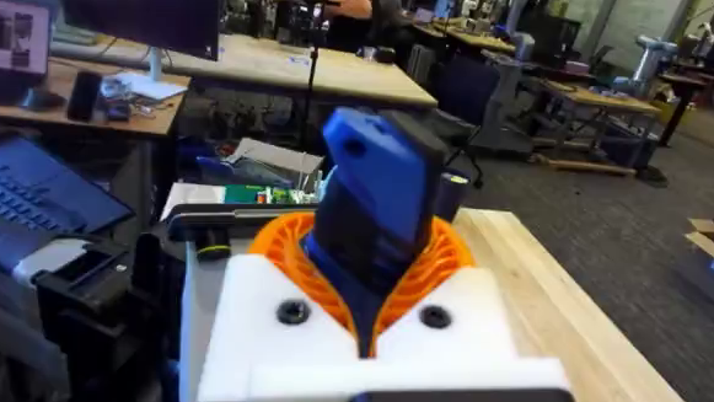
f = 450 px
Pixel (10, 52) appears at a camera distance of 1.45 m.
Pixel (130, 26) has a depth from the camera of 1.61 m.
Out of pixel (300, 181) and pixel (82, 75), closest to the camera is pixel (300, 181).
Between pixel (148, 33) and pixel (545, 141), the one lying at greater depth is pixel (545, 141).
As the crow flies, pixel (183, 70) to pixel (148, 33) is 0.47 m.
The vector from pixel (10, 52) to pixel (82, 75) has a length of 0.36 m.
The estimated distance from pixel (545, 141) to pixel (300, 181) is 4.27 m.
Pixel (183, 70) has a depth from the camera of 2.08 m.
